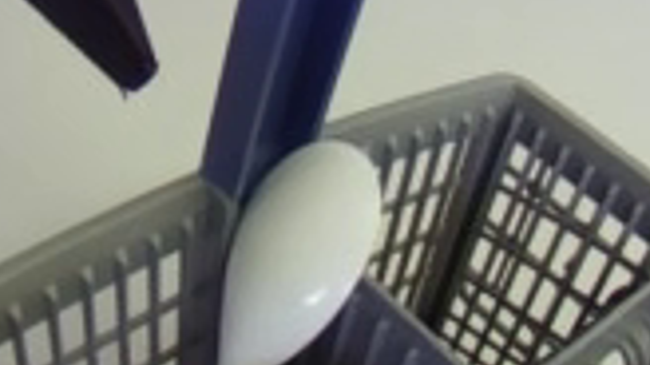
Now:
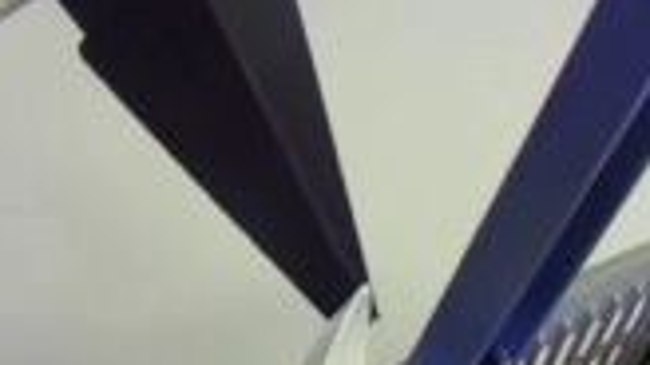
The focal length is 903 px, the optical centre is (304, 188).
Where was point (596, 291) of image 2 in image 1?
[392, 124]
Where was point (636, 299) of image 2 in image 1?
[442, 140]
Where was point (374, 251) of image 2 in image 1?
hidden
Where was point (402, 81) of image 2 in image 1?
hidden
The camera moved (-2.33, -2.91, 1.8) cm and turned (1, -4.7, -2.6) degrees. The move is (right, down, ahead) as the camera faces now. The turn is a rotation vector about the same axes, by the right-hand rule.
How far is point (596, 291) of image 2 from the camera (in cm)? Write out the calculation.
Same point in image 1: (392, 124)
Lens distortion: too large to triangulate
Depth by eye ≈ 16.5 cm
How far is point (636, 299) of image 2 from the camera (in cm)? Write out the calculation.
Same point in image 1: (442, 140)
Lens distortion: too large to triangulate
Depth by eye ≈ 17.7 cm
